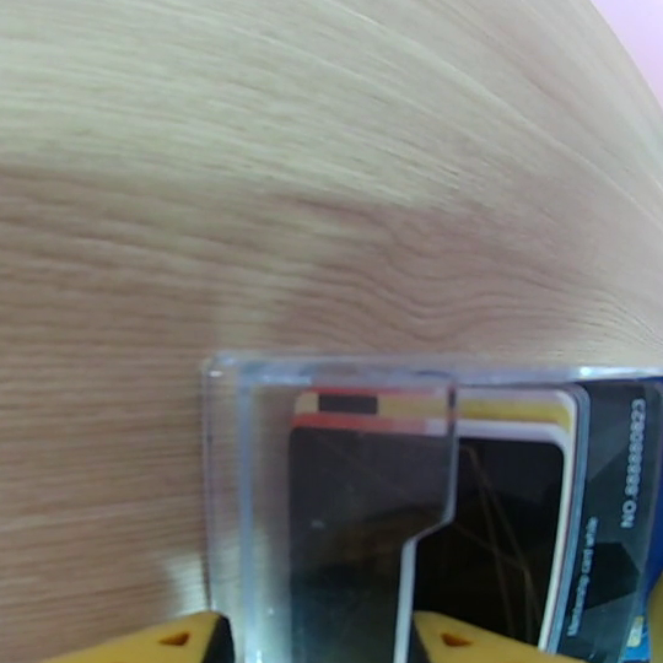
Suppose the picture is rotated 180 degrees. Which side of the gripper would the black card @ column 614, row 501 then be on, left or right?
left
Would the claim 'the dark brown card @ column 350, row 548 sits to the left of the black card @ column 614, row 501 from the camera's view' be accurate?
yes
